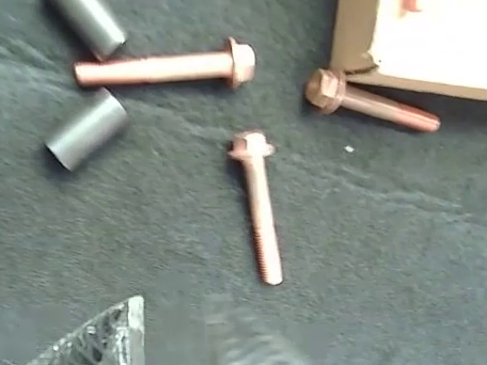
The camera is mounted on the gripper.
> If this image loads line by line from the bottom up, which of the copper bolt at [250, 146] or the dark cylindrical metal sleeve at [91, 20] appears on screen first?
the copper bolt
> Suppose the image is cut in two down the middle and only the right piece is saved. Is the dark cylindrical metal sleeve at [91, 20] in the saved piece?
no
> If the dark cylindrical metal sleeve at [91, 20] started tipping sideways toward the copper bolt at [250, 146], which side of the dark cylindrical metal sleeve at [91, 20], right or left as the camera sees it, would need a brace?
right
